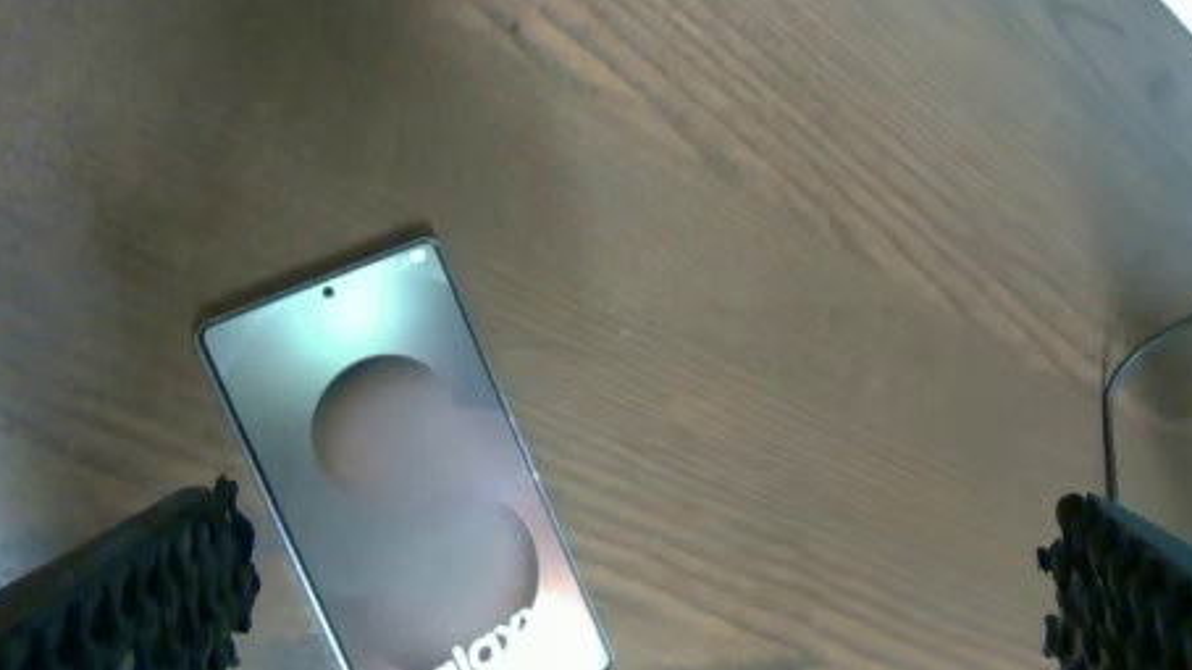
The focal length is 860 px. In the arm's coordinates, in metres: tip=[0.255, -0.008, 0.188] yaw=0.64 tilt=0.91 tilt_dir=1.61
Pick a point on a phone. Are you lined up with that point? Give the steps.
Phone: at (374, 421)
Where the gripper would land, going straight down: (267, 484)
Offset right in the picture ≈ 0.029 m
Offset up in the picture ≈ 0.019 m
Picture right, in the arm's axes = (cos(yaw), sin(yaw)) = (cos(0.64), sin(0.64)) = (0.802, 0.597)
Picture up, in the arm's axes = (-sin(yaw), cos(yaw)) = (-0.597, 0.802)
Move = offset right × picture right + offset up × picture up = 0.029 × (0.802, 0.597) + 0.019 × (-0.597, 0.802) = (0.012, 0.033) m
New position = tip + move = (0.255, -0.008) + (0.012, 0.033) = (0.267, 0.025) m
Distance to move = √(0.012² + 0.033²) = 0.035 m
Lined up (within 0.02 m)? 0.035 ≥ 0.02, so no
